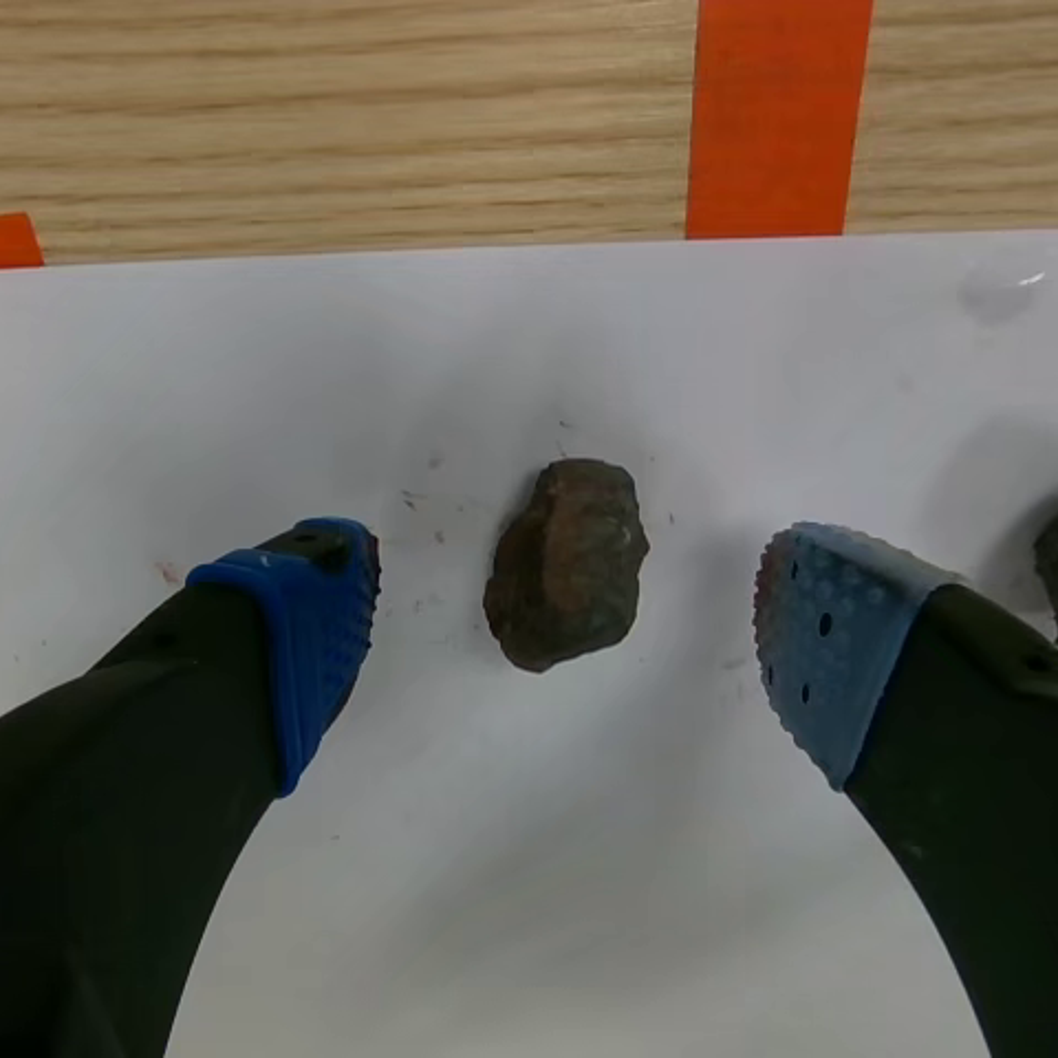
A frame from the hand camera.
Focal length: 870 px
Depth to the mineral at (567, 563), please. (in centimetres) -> 11.2 cm
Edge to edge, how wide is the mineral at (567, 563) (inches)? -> 0.8 in
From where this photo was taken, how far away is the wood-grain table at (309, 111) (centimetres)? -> 10.6 cm
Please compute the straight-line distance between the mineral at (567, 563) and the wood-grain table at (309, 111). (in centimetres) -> 6.5 cm
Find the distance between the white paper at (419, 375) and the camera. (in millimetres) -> 120 mm
